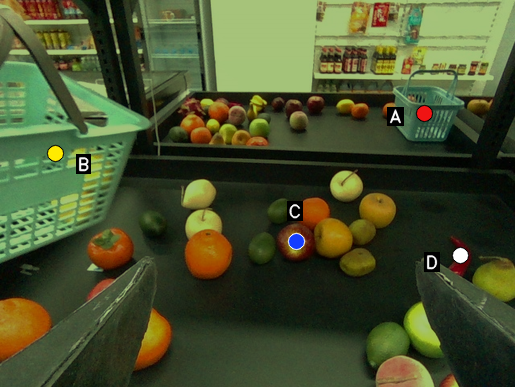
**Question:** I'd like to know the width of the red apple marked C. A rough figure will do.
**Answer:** 8cm.

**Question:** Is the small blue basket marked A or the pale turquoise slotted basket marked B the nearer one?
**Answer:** The pale turquoise slotted basket.

